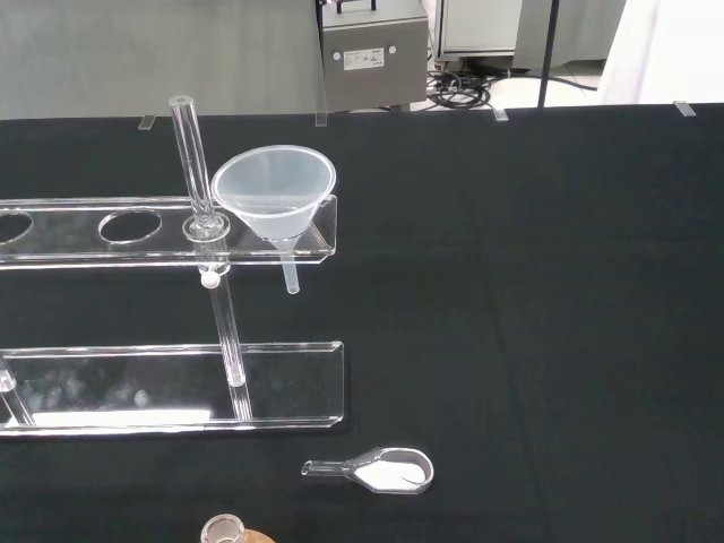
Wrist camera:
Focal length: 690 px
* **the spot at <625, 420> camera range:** 61 cm
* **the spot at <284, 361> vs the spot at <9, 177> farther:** the spot at <9, 177>
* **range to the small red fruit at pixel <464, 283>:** not in view
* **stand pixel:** <136, 226>
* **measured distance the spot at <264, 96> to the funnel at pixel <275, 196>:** 136 cm
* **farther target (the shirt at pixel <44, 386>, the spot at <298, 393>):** no shirt visible
